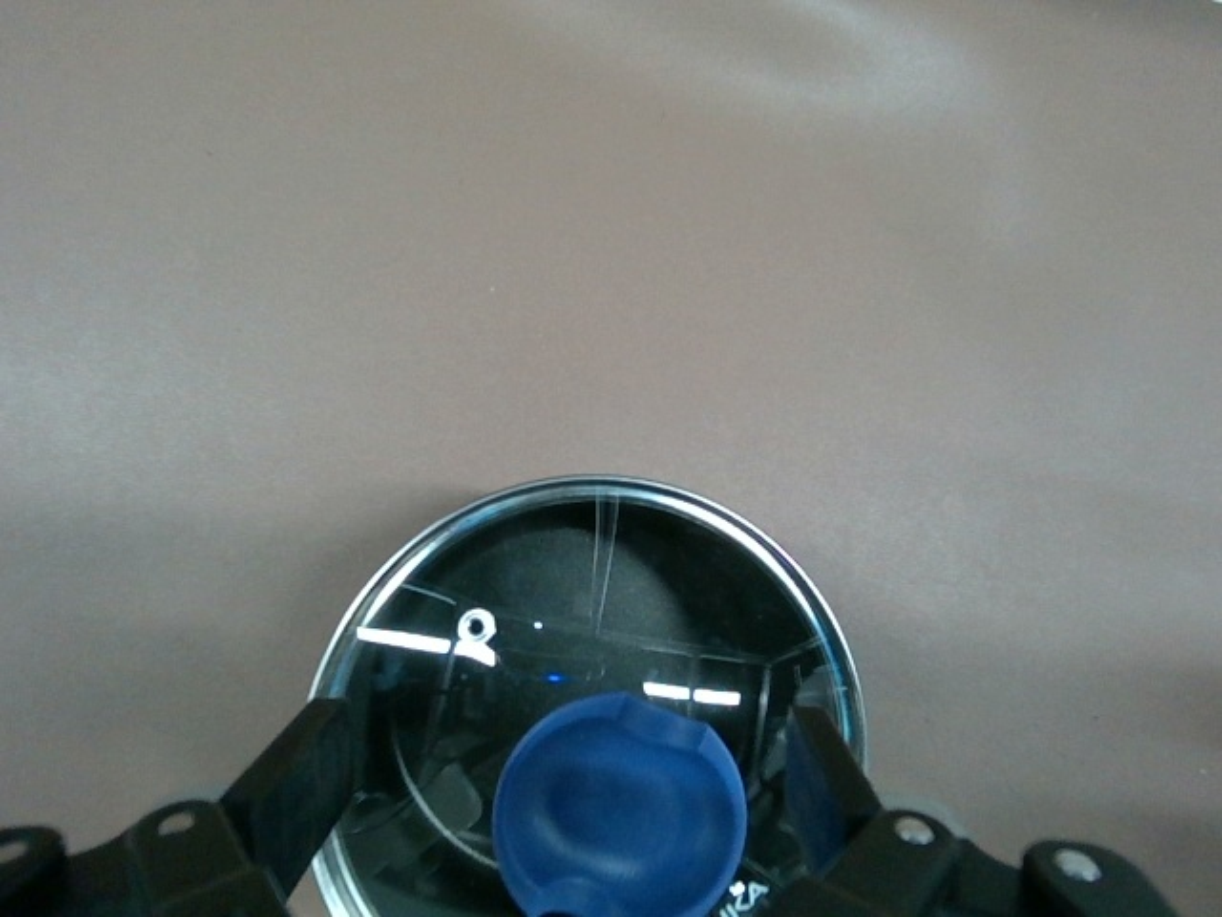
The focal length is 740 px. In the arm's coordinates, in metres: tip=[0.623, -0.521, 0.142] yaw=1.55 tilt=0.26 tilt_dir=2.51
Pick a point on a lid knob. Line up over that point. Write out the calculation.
Lid knob: at (623, 812)
Where the gripper would land: (568, 741)
Gap right in the image: about 0.011 m
Gap up in the image: about -0.017 m
Image right, in the arm's axes = (cos(yaw), sin(yaw)) = (cos(1.55), sin(1.55)) = (0.021, 1.000)
Image up, in the arm's axes = (-sin(yaw), cos(yaw)) = (-1.000, 0.021)
Move = gap right * image right + gap up * image up = 0.011 * (0.021, 1.000) + (-0.017) * (-1.000, 0.021) = (0.017, 0.011) m
Goal = tip + move = (0.623, -0.521) + (0.017, 0.011) = (0.640, -0.510) m
Length of the move = sqrt(0.017^2 + 0.011^2) = 0.02025 m
Lined up before moving (within 0.02 m)? 0.02025 >= 0.02, so no
